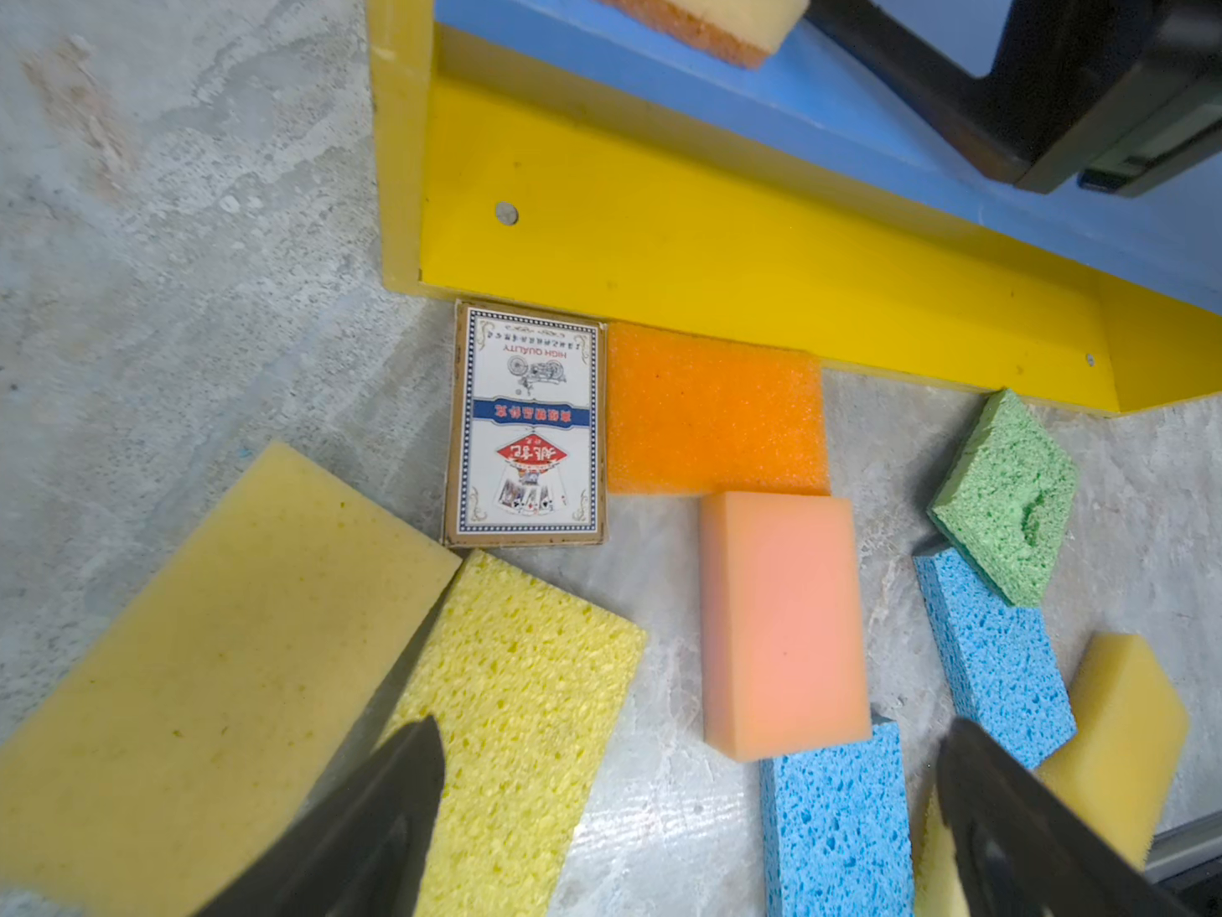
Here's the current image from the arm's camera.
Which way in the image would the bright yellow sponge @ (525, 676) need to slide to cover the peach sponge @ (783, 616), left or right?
right
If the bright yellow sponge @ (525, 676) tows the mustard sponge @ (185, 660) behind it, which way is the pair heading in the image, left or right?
right
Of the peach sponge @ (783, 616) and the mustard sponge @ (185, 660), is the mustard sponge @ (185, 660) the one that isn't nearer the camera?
no
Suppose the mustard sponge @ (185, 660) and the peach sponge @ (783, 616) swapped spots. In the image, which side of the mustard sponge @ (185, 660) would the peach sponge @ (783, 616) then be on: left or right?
left
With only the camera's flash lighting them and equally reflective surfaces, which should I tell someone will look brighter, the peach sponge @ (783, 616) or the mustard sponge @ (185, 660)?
the mustard sponge
